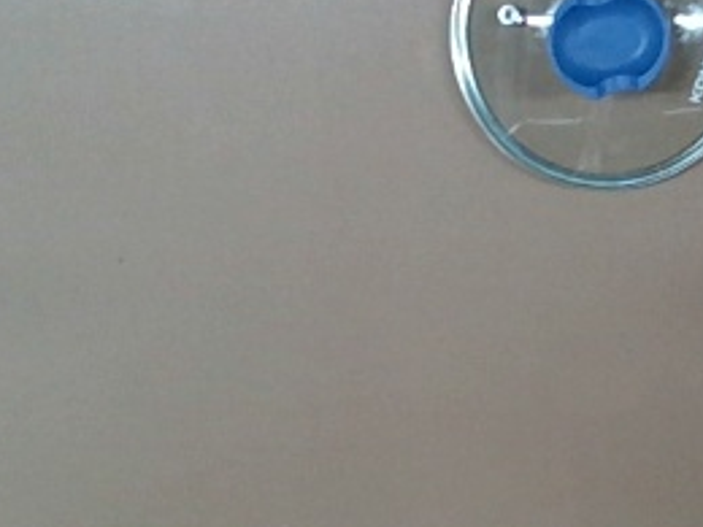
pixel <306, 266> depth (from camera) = 63.9 cm.
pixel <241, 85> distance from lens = 62.1 cm.
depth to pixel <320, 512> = 67.5 cm.
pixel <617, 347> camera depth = 60.6 cm.
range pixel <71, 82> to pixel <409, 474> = 30.8 cm.
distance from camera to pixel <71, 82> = 64.4 cm.
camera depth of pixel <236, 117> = 62.7 cm.
